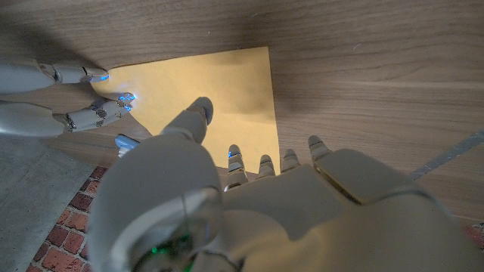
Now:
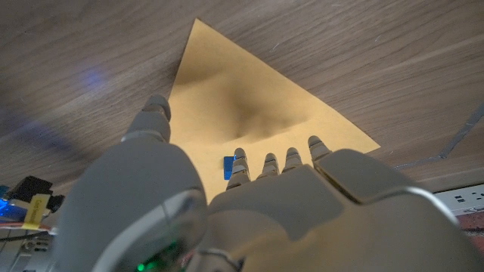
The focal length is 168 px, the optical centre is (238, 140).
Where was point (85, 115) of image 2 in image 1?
[65, 18]
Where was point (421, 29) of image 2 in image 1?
[402, 53]
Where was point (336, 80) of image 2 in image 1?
[310, 75]
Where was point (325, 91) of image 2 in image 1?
[297, 83]
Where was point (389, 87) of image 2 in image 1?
[360, 102]
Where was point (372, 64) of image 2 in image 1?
[347, 72]
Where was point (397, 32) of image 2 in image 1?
[377, 47]
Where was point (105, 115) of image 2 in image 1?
[85, 25]
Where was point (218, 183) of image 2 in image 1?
hidden
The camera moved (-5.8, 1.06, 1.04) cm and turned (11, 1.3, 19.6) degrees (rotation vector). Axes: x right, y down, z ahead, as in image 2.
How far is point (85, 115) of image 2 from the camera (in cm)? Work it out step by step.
Match in image 1: (65, 18)
Lens distortion: small, but non-square pixels can throw off triangulation
Depth by eye: about 21.6 cm
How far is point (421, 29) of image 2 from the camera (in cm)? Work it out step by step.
Match in image 1: (402, 53)
Lens distortion: small, but non-square pixels can throw off triangulation
Depth by eye: about 16.1 cm
